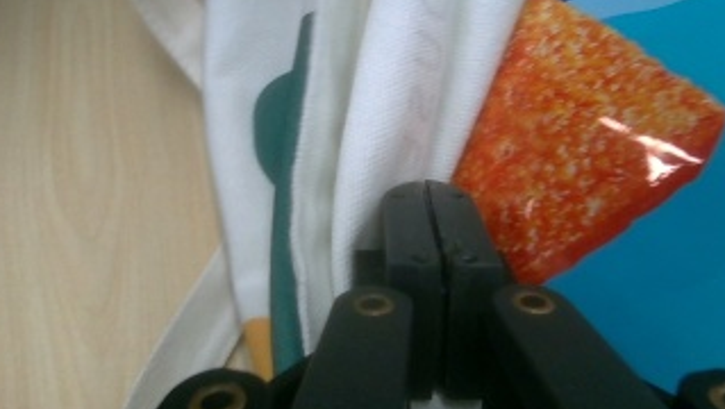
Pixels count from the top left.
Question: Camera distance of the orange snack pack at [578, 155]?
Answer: 10.1 centimetres

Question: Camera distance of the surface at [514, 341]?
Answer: 6.1 centimetres

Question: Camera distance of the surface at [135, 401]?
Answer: 17.3 centimetres

